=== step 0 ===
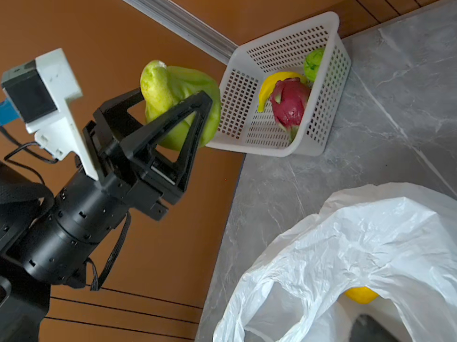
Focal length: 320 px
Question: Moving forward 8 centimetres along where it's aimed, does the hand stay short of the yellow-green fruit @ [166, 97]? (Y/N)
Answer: Y

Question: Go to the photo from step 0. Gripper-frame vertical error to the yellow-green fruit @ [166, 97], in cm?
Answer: up by 1.0

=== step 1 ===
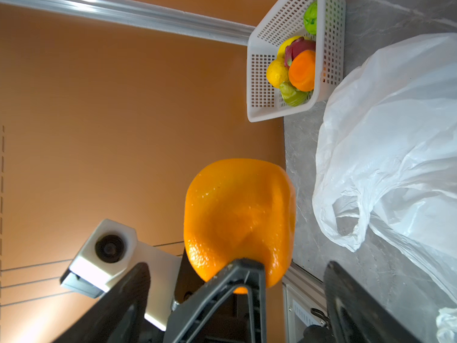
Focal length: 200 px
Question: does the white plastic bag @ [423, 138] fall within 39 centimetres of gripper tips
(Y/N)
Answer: Y

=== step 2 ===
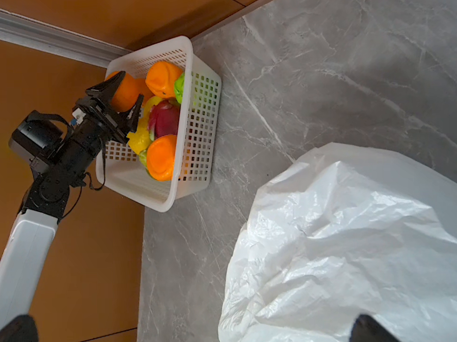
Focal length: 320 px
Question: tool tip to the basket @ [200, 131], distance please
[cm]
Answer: 44.0

